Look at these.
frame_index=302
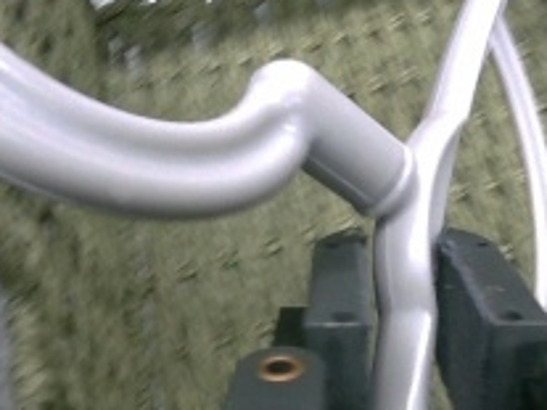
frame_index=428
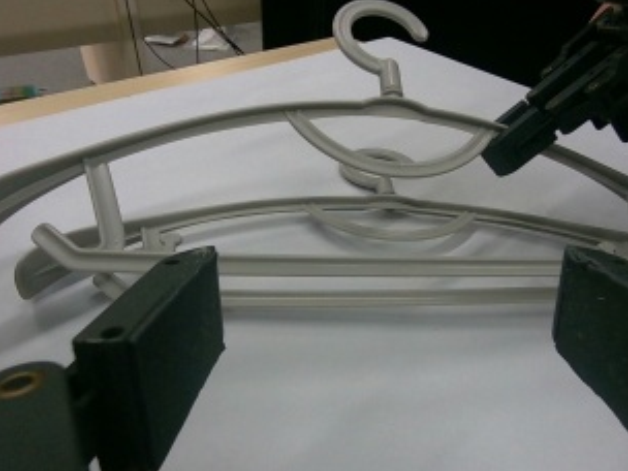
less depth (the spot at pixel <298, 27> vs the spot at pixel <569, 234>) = spot at pixel <569, 234>
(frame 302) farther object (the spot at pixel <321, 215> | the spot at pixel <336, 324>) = spot at pixel <321, 215>
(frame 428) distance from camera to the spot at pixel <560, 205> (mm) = 347
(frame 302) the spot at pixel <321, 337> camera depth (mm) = 75
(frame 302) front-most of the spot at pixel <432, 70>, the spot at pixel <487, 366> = spot at pixel <487, 366>
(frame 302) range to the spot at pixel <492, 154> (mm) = 203
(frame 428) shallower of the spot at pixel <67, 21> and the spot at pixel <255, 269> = spot at pixel <255, 269>
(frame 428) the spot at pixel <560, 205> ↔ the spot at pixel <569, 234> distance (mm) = 54
